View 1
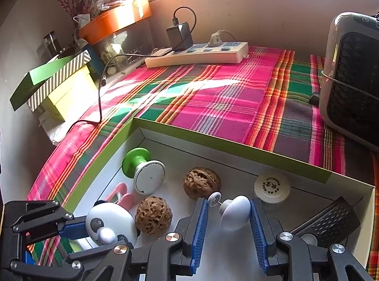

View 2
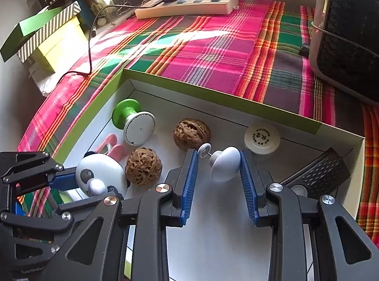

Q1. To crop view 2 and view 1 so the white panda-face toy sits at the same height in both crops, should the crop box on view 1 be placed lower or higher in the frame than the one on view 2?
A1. lower

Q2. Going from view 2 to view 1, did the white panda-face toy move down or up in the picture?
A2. down

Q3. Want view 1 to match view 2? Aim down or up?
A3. down

